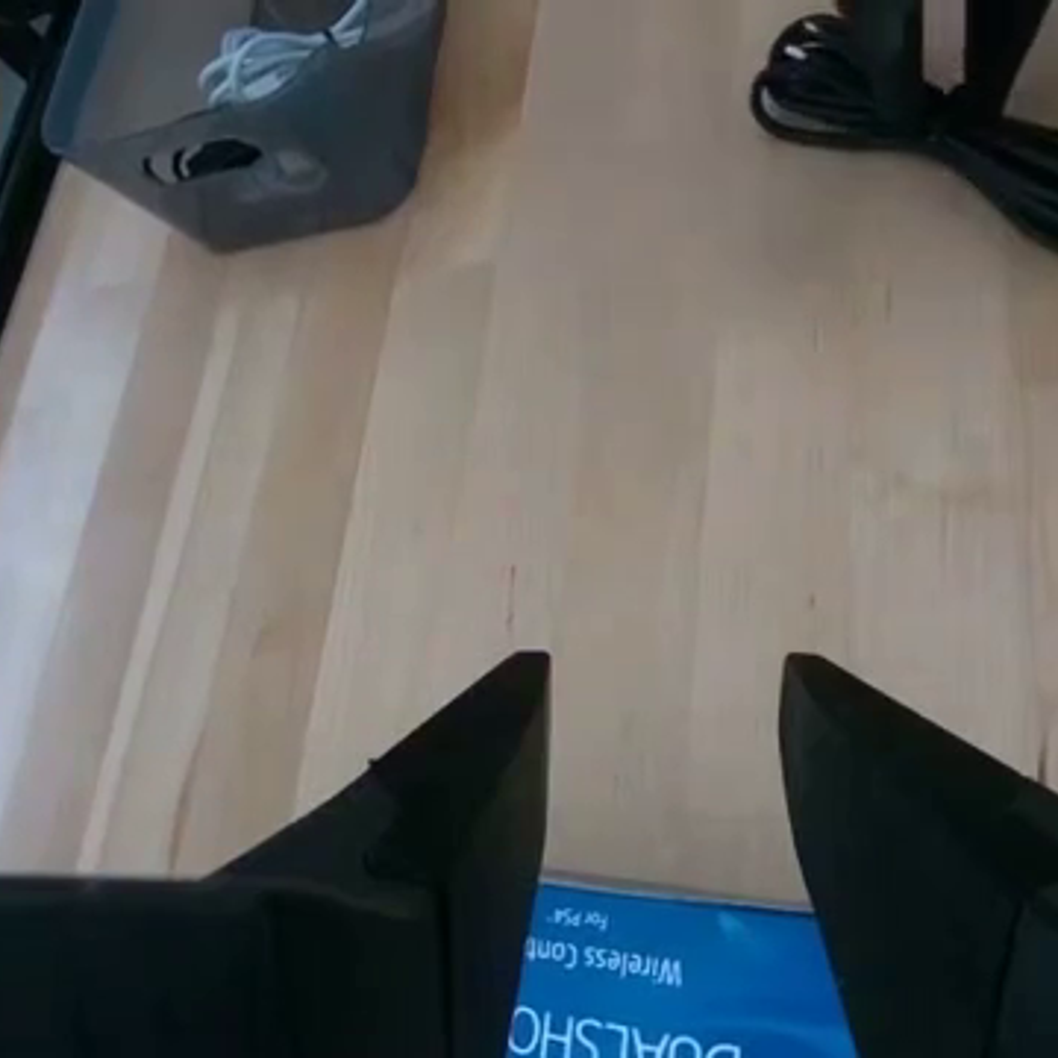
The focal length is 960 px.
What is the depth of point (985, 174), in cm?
31.6
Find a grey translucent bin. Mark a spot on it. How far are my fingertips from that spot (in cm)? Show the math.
Where the fingertips would meet: at (663, 704), depth: about 11.0 cm
Grey translucent bin: at (268, 171), depth: about 40.1 cm
Ahead = object depth - fingertip depth = 40.1 - 11.0 = 29.1 cm
Right of the fingertips: about -14.0 cm
Down from the fingertips: about -17.4 cm
Straight-line distance = sqrt(ahead^2 + right^2 + down^2) = sqrt(29.1^2 + (-14.0)^2 + (-17.4)^2) = 36.7 cm
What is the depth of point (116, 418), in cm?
44.9
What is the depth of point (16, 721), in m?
0.402
